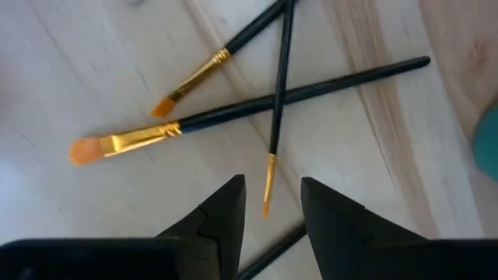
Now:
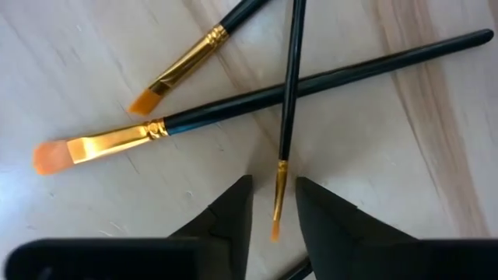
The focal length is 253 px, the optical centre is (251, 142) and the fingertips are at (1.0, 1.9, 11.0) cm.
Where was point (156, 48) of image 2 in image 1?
[171, 64]
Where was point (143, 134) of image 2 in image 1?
[161, 133]
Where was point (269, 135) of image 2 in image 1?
[261, 135]
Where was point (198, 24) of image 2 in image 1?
[207, 47]
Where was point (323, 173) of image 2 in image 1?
[304, 164]
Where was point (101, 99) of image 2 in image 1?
[126, 104]
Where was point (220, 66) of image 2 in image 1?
[223, 79]
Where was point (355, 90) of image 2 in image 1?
[329, 100]
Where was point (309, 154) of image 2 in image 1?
[293, 149]
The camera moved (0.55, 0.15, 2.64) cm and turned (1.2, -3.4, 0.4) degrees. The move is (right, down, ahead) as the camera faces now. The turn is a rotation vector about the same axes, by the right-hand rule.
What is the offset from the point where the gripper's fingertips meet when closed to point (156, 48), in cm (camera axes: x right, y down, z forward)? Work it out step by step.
Same point in image 1: (171, 64)
Lens distortion: small
Corrected for the turn = (171, 64) rotated by (-1.2, 3.4, -0.4) degrees = (187, 72)
Parallax in x = 187 - 156 = 31 px
Pixels from centre = 187 - 251 = -64 px
Depth = (focal length × move right - pixels from centre × move ahead) / parallax = (253 × 0.55 - (-64) × 2.64) / 31 = (139.15 - (-168.96)) / 31 = 308.11 / 31 = 9.9 cm
Right of the camera = (x - centre x) × depth / focal length = (156 - 251) × 9.9 / 253 = -3.7 cm
Down from the camera = (y - centre y) × depth / focal length = (48 - 142) × 9.9 / 253 = -3.7 cm
Offset = (right, down, depth) - fingertips = (-3.7, -3.7, 9.9) - (1.0, 1.9, 11.0) = (-4.7, -5.6, -1.1) cm
Would the fingertips close on that exact spot? no
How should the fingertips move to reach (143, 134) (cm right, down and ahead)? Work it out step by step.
Same point in image 1: (161, 133)
Lens distortion: small
Corrected for the turn = (161, 133) rotated by (-1.2, 3.4, -0.4) degrees = (178, 139)
Parallax in x = 178 - 143 = 35 px
Pixels from centre = 178 - 251 = -73 px
Depth = (focal length × move right - pixels from centre × move ahead) / parallax = (253 × 0.55 - (-73) × 2.64) / 35 = (139.15 - (-192.72)) / 35 = 331.87 / 35 = 9.5 cm
Right of the camera = (x - centre x) × depth / focal length = (143 - 251) × 9.5 / 253 = -4.1 cm
Down from the camera = (y - centre y) × depth / focal length = (134 - 142) × 9.5 / 253 = -0.3 cm
Offset = (right, down, depth) - fingertips = (-4.1, -0.3, 9.5) - (1.0, 1.9, 11.0) = (-5.1, -2.2, -1.5) cm
Would the fingertips close on that exact spot? no
